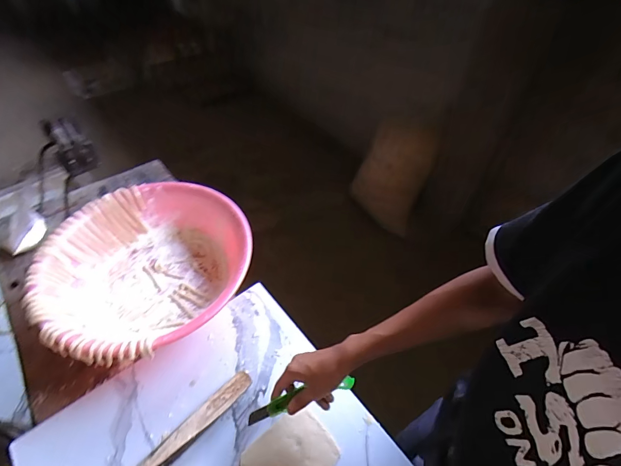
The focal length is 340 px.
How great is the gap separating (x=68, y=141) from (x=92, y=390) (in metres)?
0.512

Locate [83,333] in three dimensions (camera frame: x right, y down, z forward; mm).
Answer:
(-404, 180, 598)

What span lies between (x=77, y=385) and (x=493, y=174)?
5.686 feet

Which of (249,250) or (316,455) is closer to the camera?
(316,455)

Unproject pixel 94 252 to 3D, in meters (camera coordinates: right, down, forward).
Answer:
(-0.490, 0.044, 0.762)

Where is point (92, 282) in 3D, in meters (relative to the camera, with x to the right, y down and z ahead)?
(-0.483, 0.110, 0.744)

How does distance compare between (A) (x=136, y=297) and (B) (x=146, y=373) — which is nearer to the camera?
(B) (x=146, y=373)

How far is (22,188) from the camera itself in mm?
1821

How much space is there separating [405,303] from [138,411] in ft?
6.902

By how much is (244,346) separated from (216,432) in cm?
15.3

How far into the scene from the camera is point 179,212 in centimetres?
84.6

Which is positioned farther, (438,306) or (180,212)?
(180,212)

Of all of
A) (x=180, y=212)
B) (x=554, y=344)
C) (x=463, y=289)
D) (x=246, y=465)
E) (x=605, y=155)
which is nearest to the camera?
(x=554, y=344)

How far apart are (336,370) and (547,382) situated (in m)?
0.266

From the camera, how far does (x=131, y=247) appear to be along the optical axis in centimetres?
82.1

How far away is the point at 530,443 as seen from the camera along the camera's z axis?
29.8cm

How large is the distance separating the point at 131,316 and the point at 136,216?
0.248m

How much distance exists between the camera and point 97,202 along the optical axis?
76.5 cm

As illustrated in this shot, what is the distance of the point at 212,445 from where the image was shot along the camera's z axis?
0.558m

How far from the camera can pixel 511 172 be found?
62.16 inches

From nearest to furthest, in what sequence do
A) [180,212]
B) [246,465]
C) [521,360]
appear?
[521,360]
[246,465]
[180,212]

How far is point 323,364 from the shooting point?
1.609 ft

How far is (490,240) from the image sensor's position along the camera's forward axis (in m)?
0.411
